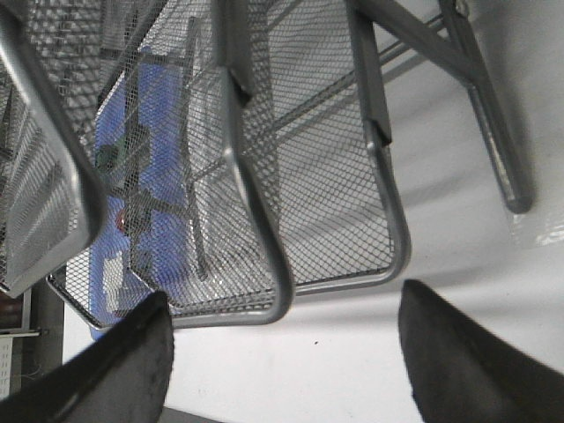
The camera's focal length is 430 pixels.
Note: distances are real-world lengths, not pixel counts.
1. How far is the spot at pixel (x=538, y=271) away from the spot at pixel (x=134, y=405)?
about 160 millimetres
2. Which is farther from the spot the photo was taken from, the spot at pixel (x=390, y=61) or the spot at pixel (x=549, y=302)?
the spot at pixel (x=390, y=61)
3. Estimate, in the real 3D scene, the distance from the spot at pixel (x=393, y=233) to the spot at pixel (x=390, y=61).
about 123 millimetres
4. In terms of depth, which comes first from the camera: the spot at pixel (x=252, y=304) or the spot at pixel (x=497, y=128)?
the spot at pixel (x=252, y=304)
